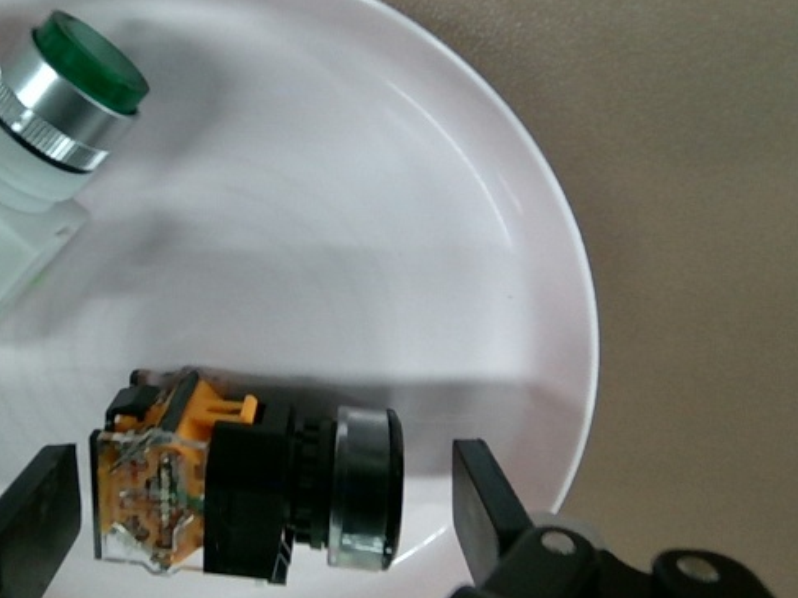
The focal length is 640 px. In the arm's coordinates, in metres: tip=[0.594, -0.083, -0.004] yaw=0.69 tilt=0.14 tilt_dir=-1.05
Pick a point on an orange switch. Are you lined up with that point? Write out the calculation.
Orange switch: pixel (246, 480)
Going straight down, the gripper lands at: (264, 452)
Gap right in the image ≈ -0.001 m
Gap up in the image ≈ 0.013 m, ignoring height (the point only appears below the landing spot because of the viewpoint)
Image right, in the arm's axes = (cos(yaw), sin(yaw)) = (cos(0.69), sin(0.69)) = (0.771, 0.637)
Image up, in the arm's axes = (-sin(yaw), cos(yaw)) = (-0.637, 0.771)
Move = gap right × image right + gap up × image up = -0.001 × (0.771, 0.637) + 0.013 × (-0.637, 0.771) = (-0.009, 0.009) m
Target = tip + move = (0.594, -0.083) + (-0.009, 0.009) = (0.585, -0.074) m
Length of the move = √((-0.009)² + 0.009²) = 0.013 m
Lined up (within 0.02 m)? 0.013 < 0.02, so yes
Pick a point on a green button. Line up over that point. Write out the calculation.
Green button: pixel (0, 189)
Going straight down, the gripper lands at: (264, 452)
Gap right in the image ≈ -0.045 m
Gap up in the image ≈ 0.076 m
Image right, in the arm's axes = (cos(yaw), sin(yaw)) = (cos(0.69), sin(0.69)) = (0.771, 0.637)
Image up, in the arm's axes = (-sin(yaw), cos(yaw)) = (-0.637, 0.771)
Move = gap right × image right + gap up × image up = -0.045 × (0.771, 0.637) + 0.076 × (-0.637, 0.771) = (-0.083, 0.030) m
Target = tip + move = (0.594, -0.083) + (-0.083, 0.030) = (0.511, -0.053) m
Length of the move = √((-0.083)² + 0.030²) = 0.088 m
Lined up before moving (within 0.02 m)? 0.088 ≥ 0.02, so no
